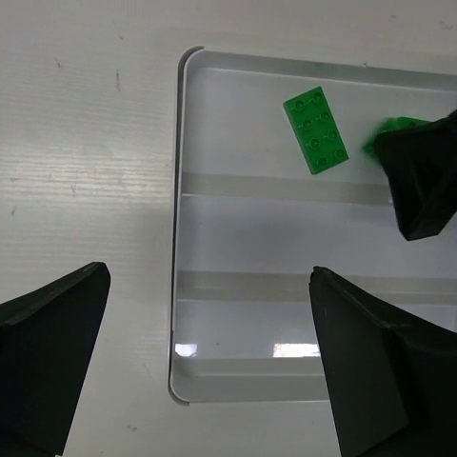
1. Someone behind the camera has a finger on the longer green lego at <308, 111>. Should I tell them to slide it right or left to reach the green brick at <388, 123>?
Right
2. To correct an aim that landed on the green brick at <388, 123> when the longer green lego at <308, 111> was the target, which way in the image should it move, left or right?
Left
